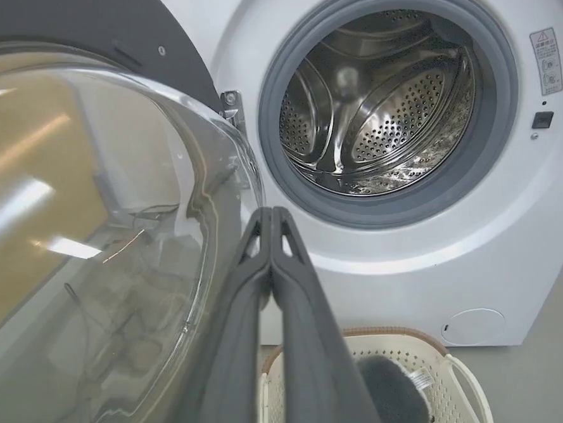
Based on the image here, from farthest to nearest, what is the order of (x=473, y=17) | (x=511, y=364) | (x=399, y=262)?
(x=511, y=364) > (x=399, y=262) > (x=473, y=17)

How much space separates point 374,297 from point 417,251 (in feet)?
0.375

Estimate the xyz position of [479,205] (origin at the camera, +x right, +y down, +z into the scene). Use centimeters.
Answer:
(30.2, -0.9, 47.0)

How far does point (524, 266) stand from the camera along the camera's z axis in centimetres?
50.2

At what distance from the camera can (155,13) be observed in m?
0.246

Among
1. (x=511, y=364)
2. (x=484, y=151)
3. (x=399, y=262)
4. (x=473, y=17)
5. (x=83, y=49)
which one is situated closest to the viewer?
(x=83, y=49)

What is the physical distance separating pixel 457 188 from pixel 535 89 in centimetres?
15.7

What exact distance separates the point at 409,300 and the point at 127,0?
22.90 inches

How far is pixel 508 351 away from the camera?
0.639 m

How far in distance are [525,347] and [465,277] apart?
0.956 ft

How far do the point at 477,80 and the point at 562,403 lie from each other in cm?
59.5

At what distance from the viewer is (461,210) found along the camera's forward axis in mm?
477

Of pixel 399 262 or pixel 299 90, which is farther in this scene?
pixel 299 90

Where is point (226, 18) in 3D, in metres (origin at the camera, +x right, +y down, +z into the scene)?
(-0.064, -0.223, 0.344)

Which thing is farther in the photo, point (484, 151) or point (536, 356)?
point (536, 356)

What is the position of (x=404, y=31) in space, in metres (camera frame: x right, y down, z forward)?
(0.252, -0.367, 0.609)

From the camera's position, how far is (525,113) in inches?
15.37

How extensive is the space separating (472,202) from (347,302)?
27.0 centimetres

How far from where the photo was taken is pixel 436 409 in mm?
485

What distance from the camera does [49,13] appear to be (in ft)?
0.576

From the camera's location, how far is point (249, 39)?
370 mm

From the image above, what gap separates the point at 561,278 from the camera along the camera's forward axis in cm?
77.3
